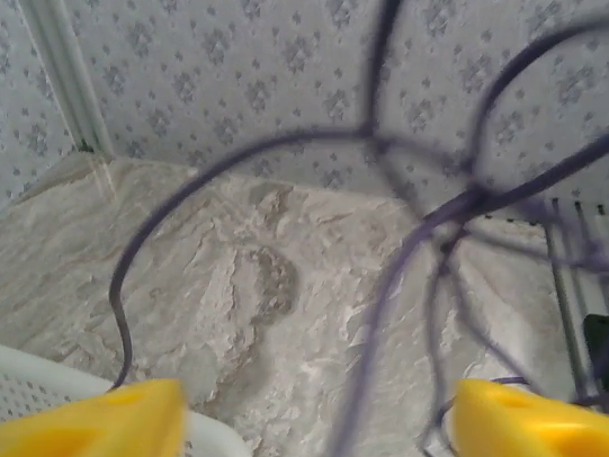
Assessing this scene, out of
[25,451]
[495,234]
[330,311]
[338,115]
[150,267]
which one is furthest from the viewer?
[338,115]

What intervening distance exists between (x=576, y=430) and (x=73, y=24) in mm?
759

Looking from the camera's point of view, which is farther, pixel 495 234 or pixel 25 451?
pixel 495 234

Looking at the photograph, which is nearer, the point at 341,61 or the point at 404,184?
the point at 341,61

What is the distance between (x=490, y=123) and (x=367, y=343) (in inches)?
13.45

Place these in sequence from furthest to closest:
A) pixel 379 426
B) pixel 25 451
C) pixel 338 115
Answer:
pixel 338 115, pixel 379 426, pixel 25 451

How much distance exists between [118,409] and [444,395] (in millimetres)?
381

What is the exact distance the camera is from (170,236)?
0.56 metres

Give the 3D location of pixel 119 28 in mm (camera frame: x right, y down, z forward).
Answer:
(-260, -281, 627)

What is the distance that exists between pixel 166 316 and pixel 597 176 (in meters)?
0.58

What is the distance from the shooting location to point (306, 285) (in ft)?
1.64

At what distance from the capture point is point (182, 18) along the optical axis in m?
0.60

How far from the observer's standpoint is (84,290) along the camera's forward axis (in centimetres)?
49.1

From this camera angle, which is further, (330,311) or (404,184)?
(404,184)

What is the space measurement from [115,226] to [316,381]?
335 millimetres

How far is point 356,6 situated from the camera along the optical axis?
0.53 meters

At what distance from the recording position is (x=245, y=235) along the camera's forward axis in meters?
0.56

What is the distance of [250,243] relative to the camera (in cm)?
54.8

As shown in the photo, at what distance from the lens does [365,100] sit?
605 mm

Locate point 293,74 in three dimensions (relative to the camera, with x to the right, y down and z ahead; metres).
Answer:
(-0.015, -0.210, 0.609)

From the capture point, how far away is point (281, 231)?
22.32 inches

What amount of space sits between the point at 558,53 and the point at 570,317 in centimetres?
30.2

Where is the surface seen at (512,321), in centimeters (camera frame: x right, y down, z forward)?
(22.1, 9.9, 46.1)
